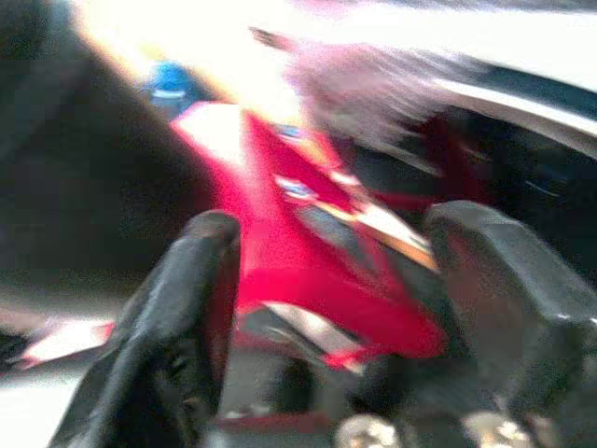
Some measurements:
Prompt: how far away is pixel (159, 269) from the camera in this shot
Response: 69 mm

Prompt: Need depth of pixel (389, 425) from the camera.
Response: 59 mm

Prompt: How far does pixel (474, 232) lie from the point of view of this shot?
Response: 76 mm

